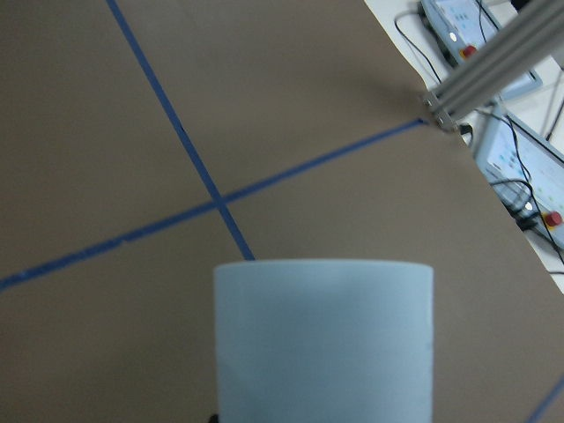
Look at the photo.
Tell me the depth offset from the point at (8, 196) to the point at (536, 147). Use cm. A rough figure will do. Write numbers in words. forty-eight centimetres
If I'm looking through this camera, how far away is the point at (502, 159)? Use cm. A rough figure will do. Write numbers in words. seventy-eight centimetres
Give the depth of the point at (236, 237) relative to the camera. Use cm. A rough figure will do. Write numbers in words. forty-two centimetres
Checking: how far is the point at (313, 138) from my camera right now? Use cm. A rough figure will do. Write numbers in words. fifty-one centimetres
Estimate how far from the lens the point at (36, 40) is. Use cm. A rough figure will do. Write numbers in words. forty-two centimetres
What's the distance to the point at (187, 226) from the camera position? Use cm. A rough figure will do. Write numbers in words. forty-one centimetres
